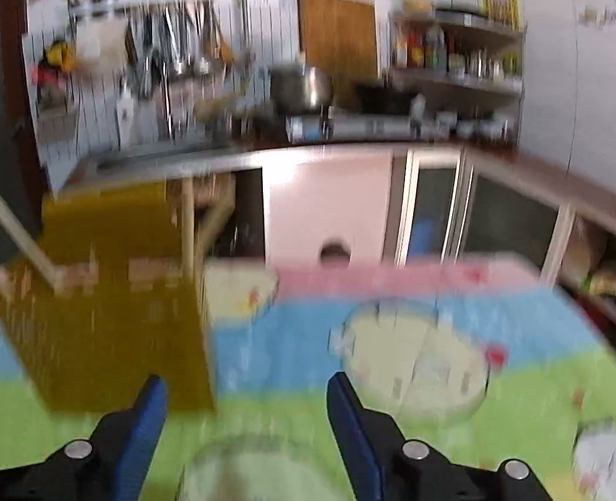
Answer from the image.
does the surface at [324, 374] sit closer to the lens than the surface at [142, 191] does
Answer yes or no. no
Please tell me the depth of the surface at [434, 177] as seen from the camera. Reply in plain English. I'd say 1.44 m.
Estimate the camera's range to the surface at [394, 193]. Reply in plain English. Its depth is about 1.44 m.
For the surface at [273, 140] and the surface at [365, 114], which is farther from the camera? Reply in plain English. I think the surface at [365, 114].
